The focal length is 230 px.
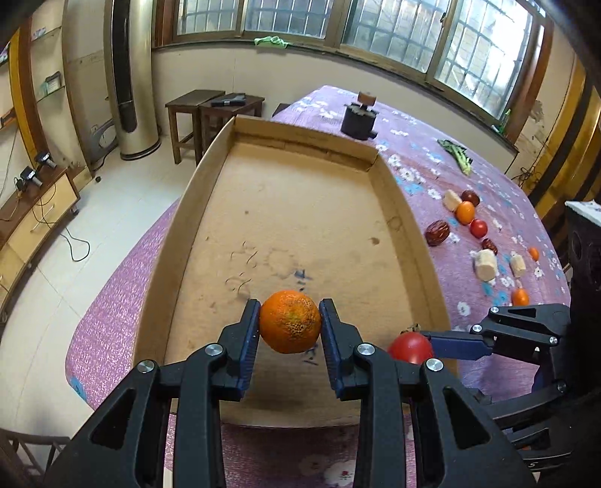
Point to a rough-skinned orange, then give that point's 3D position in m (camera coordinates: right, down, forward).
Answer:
[289,321], at (0.000, 0.035, 0.103)

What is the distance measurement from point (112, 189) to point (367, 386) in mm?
1786

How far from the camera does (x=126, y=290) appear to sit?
0.488 feet

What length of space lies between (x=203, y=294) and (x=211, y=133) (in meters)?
1.609

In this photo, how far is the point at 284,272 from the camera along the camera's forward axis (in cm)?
17.7

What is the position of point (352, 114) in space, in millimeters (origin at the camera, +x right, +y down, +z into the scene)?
(114, -238, 359)

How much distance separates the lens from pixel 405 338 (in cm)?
11.6

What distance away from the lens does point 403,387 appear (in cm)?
6.3

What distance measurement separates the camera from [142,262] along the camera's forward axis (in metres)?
0.168

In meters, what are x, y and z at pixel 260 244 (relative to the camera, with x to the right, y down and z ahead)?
(-0.023, -0.001, 0.188)

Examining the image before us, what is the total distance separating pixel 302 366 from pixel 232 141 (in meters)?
0.262

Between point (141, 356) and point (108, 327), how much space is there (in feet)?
0.226

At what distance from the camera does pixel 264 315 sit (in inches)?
4.28

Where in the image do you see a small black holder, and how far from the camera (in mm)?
(358, 116), 356 mm

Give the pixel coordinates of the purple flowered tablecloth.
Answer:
[431, 150]

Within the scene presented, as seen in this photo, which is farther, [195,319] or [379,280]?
[379,280]

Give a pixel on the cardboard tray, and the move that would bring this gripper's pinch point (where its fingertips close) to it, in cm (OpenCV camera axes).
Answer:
[180,241], offset (-7.7, -3.8, 2.2)

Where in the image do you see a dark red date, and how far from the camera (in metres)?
[437,232], 0.233 metres

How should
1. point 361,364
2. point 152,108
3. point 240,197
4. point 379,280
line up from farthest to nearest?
point 152,108
point 240,197
point 379,280
point 361,364

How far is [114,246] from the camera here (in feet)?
3.281

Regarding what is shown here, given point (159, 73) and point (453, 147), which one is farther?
point (159, 73)

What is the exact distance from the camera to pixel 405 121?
564 mm
